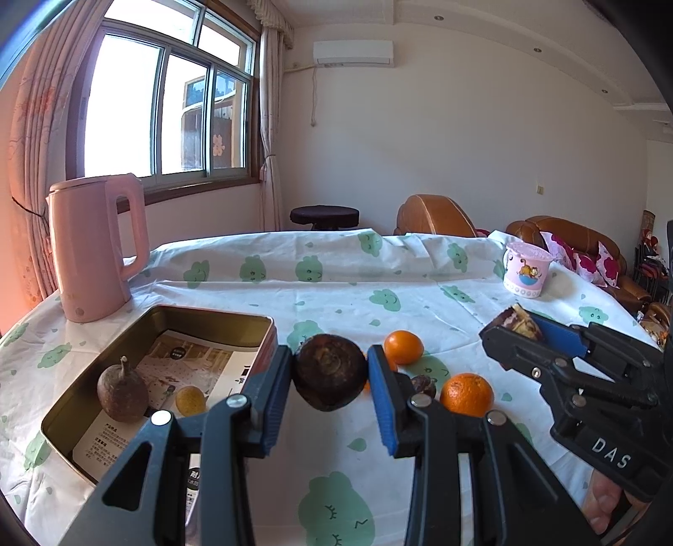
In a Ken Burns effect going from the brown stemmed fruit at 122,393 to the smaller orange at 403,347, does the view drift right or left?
Right.
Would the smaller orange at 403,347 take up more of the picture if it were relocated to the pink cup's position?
No.
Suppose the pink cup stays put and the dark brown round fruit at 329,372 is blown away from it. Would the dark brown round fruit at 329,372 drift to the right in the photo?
No.
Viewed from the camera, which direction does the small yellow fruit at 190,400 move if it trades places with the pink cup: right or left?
Right.
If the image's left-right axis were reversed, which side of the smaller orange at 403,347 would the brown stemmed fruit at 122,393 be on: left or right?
Right.
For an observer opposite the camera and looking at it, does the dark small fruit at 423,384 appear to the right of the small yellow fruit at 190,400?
No.
